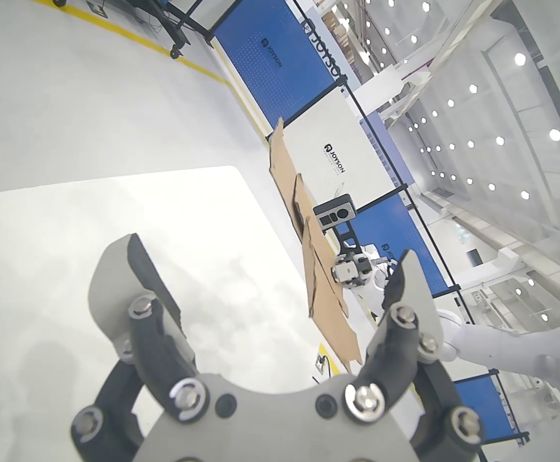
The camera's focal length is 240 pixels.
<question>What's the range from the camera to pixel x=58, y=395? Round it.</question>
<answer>0.20 m</answer>
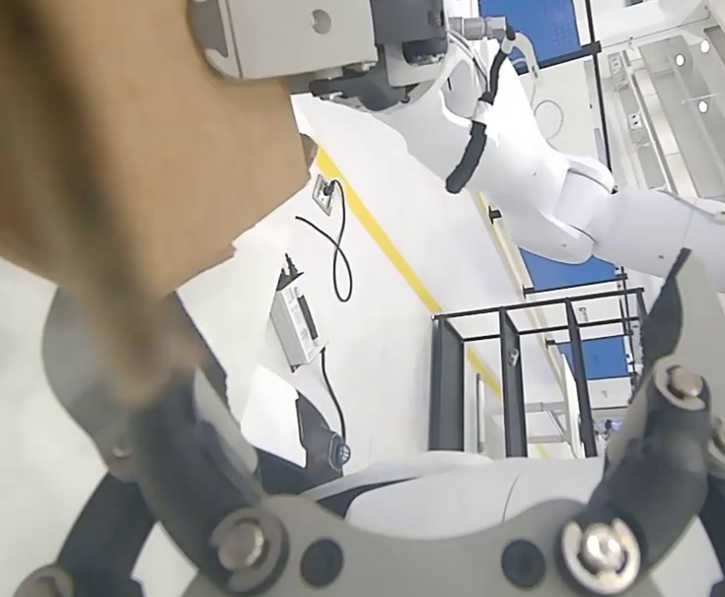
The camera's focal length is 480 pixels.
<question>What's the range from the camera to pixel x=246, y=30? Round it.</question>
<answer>0.09 m</answer>
